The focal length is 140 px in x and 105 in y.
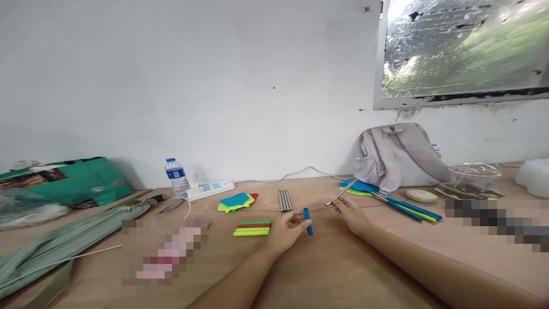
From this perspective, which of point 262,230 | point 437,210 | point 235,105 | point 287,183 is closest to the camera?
point 262,230

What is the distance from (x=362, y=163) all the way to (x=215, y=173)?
28.61 inches

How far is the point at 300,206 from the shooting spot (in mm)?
477

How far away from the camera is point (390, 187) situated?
509 mm

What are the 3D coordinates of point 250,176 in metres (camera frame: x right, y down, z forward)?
(-0.154, 0.148, 0.740)

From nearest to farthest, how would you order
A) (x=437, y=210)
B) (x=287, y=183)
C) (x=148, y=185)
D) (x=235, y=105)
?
1. (x=437, y=210)
2. (x=235, y=105)
3. (x=287, y=183)
4. (x=148, y=185)

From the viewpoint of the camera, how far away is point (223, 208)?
1.614 ft

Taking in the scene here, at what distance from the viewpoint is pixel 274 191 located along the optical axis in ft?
2.004

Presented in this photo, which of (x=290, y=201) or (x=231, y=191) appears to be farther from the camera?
(x=231, y=191)

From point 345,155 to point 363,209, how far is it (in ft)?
1.267

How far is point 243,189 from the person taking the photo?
648mm

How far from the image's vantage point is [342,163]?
0.741 metres

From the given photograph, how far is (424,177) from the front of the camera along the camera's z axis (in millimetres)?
575

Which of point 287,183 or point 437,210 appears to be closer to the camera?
point 437,210

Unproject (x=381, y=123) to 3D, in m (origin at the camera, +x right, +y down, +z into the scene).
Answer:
(0.527, -0.220, 0.700)

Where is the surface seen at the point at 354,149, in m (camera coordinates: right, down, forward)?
(0.404, -0.045, 0.726)

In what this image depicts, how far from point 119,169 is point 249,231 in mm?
837

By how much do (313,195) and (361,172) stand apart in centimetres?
26.5

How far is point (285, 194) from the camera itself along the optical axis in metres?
0.571

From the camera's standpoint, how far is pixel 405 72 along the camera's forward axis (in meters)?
6.382

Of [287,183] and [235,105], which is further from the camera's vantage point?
[287,183]

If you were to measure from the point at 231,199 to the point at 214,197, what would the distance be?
10.5 centimetres

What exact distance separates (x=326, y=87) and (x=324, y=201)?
2.086ft
